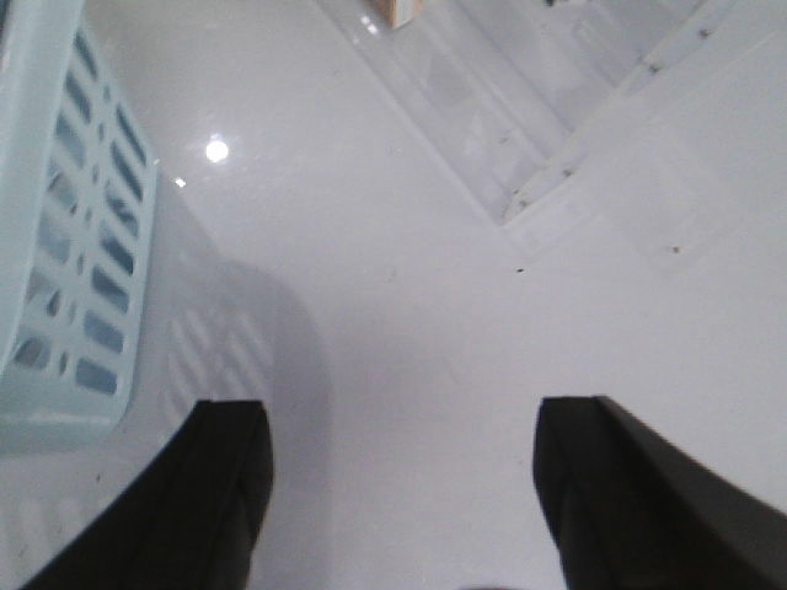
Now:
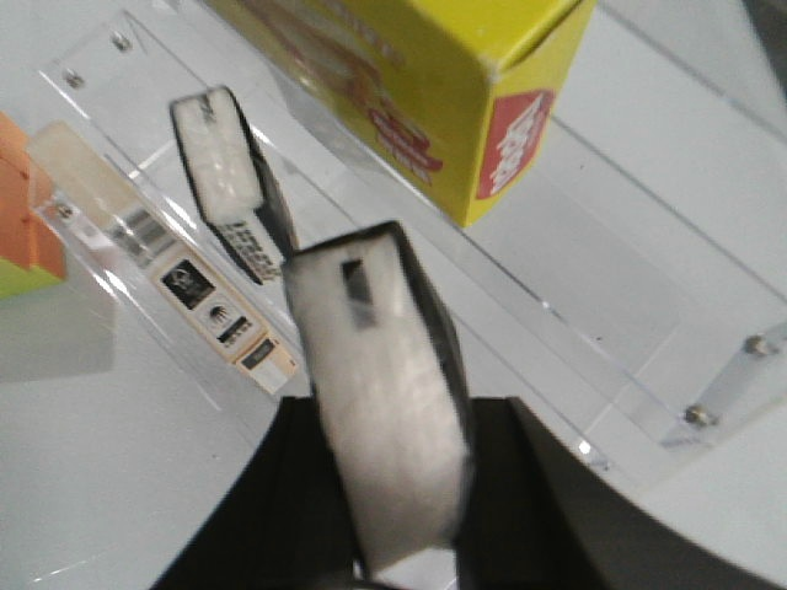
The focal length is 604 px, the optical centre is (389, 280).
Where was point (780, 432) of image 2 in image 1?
out of view
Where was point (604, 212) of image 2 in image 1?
out of view
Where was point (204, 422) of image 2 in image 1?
[324, 55]
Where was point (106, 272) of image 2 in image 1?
out of view
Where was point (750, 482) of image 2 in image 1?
out of view
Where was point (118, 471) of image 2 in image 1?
[246, 82]
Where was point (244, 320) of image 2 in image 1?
out of view
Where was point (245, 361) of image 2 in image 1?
out of view
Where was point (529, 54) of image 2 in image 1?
out of view
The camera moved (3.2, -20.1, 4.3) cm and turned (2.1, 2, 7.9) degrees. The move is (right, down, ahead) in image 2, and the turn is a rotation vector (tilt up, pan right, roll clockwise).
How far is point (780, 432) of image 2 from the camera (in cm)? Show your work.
In image 1: out of view, so can't triangulate
Depth ≈ 34.2 cm
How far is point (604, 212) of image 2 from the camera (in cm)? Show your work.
In image 1: out of view, so can't triangulate
Depth ≈ 38.8 cm
